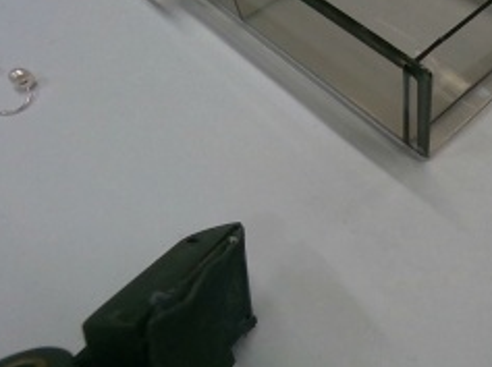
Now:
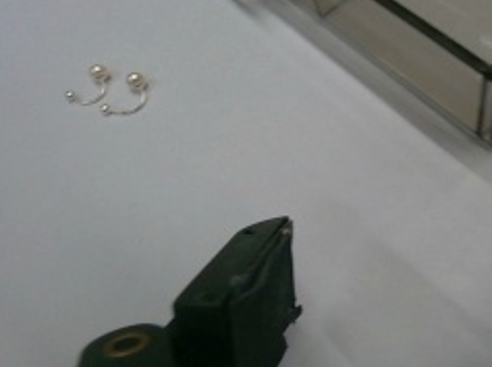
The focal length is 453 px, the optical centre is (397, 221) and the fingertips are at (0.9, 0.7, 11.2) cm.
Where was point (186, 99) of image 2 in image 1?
[81, 100]
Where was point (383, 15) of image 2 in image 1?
[308, 16]
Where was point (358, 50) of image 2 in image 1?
[281, 56]
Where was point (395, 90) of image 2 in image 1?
[319, 97]
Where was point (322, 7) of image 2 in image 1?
[244, 9]
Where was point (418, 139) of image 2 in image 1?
[341, 148]
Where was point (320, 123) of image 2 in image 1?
[235, 129]
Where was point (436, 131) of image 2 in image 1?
[362, 140]
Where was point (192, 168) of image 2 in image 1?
[80, 176]
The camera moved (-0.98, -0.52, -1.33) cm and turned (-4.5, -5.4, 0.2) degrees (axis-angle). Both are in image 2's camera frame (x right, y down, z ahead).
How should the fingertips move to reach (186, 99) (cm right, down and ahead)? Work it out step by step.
In image 1: (81, 100)
Lens distortion: small
Without the rotation = (81, 100) rotated by (4.5, 5.4, -0.2) degrees = (134, 70)
Shift in x = 134 - 186 = -52 px
Pixels from centre = 134 - 397 = -263 px
Depth = (focal length * move right - pixels from centre * move ahead) / shift = (453 * (-0.98) - (-263) * (-1.33)) / (-52) = (-443.94 - 349.79) / (-52) = -793.73 / (-52) = 15.3 cm
Right of the camera = (x - centre x) * depth / focal length = (186 - 397) * 15.3 / 453 = -7.1 cm
Down from the camera = (y - centre y) * depth / focal length = (99 - 221) * 15.3 / 453 = -4.1 cm
From the fingertips = (right, down, depth) - fingertips = (-7.1, -4.1, 15.3) - (0.9, 0.7, 11.2) = (-8.0, -4.8, 4.1) cm
If I closed now, would that point be between the fingertips? no
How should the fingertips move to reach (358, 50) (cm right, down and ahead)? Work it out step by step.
In image 1: (281, 56)
Lens distortion: small
Without the rotation = (281, 56) rotated by (4.5, 5.4, -0.2) degrees = (322, 19)
Shift in x = 322 - 358 = -36 px
Pixels from centre = 322 - 397 = -75 px
Depth = (focal length * move right - pixels from centre * move ahead) / shift = (453 * (-0.98) - (-75) * (-1.33)) / (-36) = (-443.94 - 99.75) / (-36) = -543.69 / (-36) = 15.1 cm
Right of the camera = (x - centre x) * depth / focal length = (358 - 397) * 15.1 / 453 = -1.3 cm
Down from the camera = (y - centre y) * depth / focal length = (50 - 221) * 15.1 / 453 = -5.7 cm
From the fingertips = (right, down, depth) - fingertips = (-1.3, -5.7, 15.1) - (0.9, 0.7, 11.2) = (-2.2, -6.4, 3.9) cm
If I closed now, would that point be between the fingertips? no
